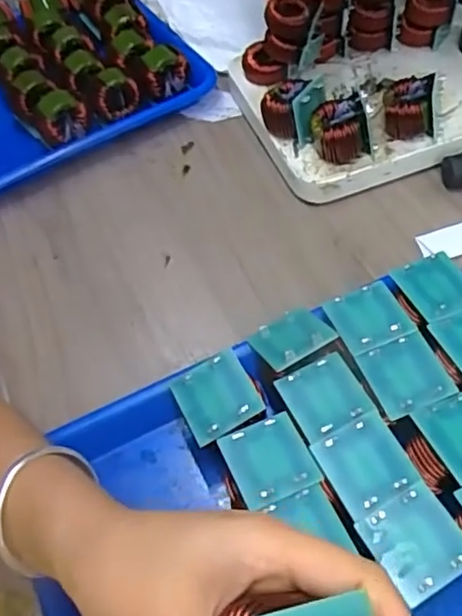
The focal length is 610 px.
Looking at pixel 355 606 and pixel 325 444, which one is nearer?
pixel 355 606

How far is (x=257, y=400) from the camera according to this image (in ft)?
1.18

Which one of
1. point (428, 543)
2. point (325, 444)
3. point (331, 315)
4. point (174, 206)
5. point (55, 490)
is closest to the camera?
point (55, 490)

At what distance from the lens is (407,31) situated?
57.6cm

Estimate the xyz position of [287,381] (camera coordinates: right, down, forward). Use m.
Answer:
(0.034, 0.044, 0.369)

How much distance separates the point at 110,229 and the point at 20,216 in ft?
0.28

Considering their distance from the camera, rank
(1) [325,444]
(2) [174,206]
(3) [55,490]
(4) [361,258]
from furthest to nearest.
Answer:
(2) [174,206] → (4) [361,258] → (1) [325,444] → (3) [55,490]

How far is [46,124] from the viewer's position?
0.55 m

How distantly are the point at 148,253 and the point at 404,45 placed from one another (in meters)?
0.33

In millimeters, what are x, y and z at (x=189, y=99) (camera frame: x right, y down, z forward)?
(-40, -202, 585)

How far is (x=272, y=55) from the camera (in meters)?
0.57

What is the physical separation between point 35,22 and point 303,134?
13.25 inches

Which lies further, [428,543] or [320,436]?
[320,436]

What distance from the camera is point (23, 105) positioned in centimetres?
57.1

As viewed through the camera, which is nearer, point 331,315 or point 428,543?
point 428,543

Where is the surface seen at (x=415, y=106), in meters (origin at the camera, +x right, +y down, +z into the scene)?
(0.151, -0.165, 0.490)

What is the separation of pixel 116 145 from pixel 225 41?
0.17 meters

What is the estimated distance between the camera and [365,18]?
0.57m

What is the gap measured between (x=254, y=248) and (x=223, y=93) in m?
0.21

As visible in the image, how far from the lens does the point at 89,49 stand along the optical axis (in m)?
0.60

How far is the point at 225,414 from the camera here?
0.36 metres

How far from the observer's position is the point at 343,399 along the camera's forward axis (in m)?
0.36

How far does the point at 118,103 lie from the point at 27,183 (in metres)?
0.11
